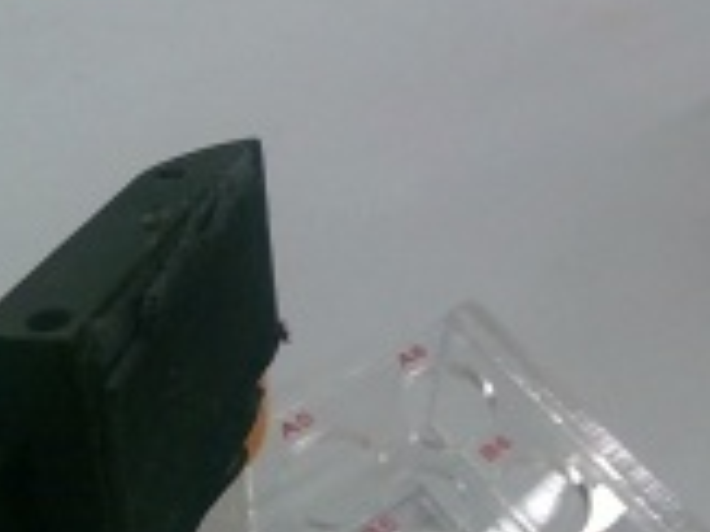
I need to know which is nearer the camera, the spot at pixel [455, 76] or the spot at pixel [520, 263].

It looks like the spot at pixel [520, 263] is nearer.

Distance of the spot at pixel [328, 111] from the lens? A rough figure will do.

The depth is 0.33 meters.

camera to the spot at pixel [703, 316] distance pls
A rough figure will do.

The camera is 0.28 meters from the spot at pixel [703, 316].

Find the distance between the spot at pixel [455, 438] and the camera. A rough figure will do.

Approximately 0.17 meters.

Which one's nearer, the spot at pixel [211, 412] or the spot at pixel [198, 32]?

The closer one is the spot at pixel [211, 412].

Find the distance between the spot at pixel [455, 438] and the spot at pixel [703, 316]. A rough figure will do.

~0.14 meters

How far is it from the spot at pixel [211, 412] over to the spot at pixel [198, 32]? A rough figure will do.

I get 0.30 meters.

